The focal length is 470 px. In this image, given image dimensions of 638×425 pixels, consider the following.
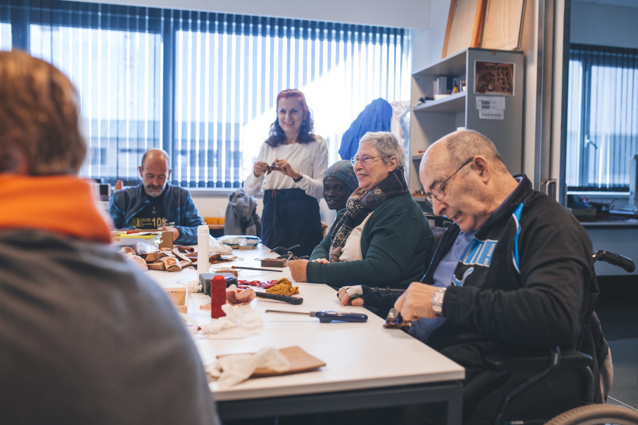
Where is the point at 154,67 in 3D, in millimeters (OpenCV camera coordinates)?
(-1865, -1643, 5340)

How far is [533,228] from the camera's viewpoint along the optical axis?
1238mm

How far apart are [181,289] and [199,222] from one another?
1786 mm

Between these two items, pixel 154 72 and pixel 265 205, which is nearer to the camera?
pixel 265 205

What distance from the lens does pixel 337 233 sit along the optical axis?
2297 millimetres

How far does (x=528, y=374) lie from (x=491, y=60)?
2865 mm

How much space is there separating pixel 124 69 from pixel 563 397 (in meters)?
5.37

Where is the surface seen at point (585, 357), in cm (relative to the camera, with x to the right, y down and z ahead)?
(66, 36, 117)

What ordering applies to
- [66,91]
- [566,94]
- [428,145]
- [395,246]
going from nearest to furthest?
[66,91] < [395,246] < [566,94] < [428,145]

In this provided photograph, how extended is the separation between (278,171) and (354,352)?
7.57 feet

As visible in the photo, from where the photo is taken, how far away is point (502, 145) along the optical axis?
3.46 m

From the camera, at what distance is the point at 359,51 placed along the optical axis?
19.1 feet

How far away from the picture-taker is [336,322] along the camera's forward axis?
1336 mm

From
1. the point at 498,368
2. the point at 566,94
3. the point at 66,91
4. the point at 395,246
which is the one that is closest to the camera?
the point at 66,91

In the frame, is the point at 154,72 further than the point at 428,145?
Yes

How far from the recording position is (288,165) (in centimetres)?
298

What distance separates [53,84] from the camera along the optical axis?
581 millimetres

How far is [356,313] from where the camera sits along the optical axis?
138cm

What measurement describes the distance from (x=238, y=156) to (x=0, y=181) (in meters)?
5.11

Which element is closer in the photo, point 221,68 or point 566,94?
point 566,94

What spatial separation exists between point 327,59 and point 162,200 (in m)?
3.27

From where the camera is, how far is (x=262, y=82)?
5.61 meters

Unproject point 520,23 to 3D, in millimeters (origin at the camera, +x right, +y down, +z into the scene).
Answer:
(1455, -1368, 3402)
